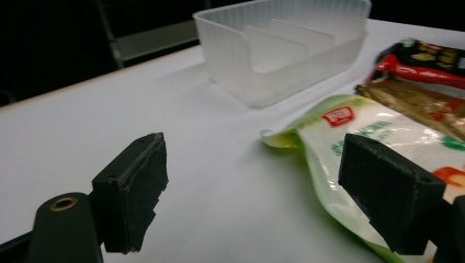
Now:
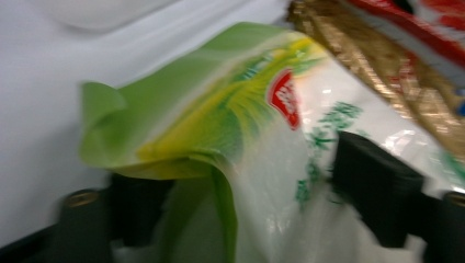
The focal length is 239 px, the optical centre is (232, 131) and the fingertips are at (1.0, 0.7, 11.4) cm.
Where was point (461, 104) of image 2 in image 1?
out of view
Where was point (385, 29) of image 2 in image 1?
[445, 90]
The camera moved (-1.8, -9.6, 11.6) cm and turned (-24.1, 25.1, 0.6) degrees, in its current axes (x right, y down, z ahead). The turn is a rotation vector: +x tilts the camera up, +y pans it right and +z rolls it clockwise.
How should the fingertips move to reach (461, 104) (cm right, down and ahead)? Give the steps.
In image 1: out of view, so can't triangulate
Depth by eye: about 19.0 cm
Right of the camera: about 18.4 cm
Down from the camera: about -2.2 cm
From the fingertips = (right, down, depth) - fingertips = (18.4, -2.2, 19.0) - (1.0, 0.7, 11.4) = (17.4, -2.9, 7.6) cm
Between the fingers? no
